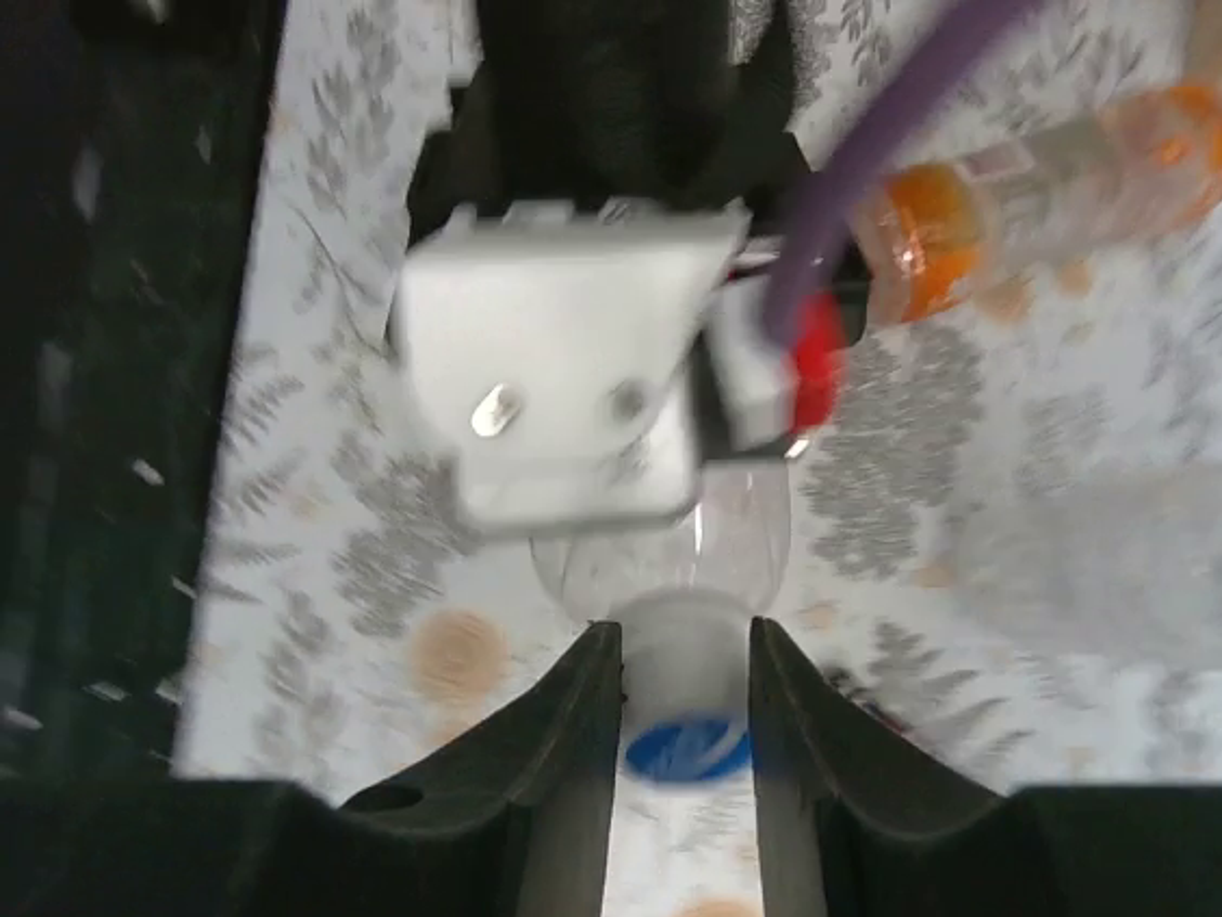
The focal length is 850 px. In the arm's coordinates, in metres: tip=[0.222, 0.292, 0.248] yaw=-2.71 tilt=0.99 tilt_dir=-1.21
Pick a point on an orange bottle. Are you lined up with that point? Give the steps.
Orange bottle: at (1134, 172)
Where the gripper would land if lowered vertically: (684, 638)
Offset right in the picture ≈ 0.200 m
Offset up in the picture ≈ 0.190 m
Picture right, in the arm's axes = (cos(yaw), sin(yaw)) = (cos(-2.71), sin(-2.71)) = (-0.908, -0.418)
Picture up, in the arm's axes = (-sin(yaw), cos(yaw)) = (0.418, -0.908)
Move = offset right × picture right + offset up × picture up = 0.200 × (-0.908, -0.418) + 0.190 × (0.418, -0.908) = (-0.102, -0.256) m
Goal = tip + move = (0.222, 0.292) + (-0.102, -0.256) = (0.120, 0.036) m
Distance to move = √((-0.102)² + (-0.256)²) = 0.276 m
Lined up (within 0.02 m)? 0.276 ≥ 0.02, so no
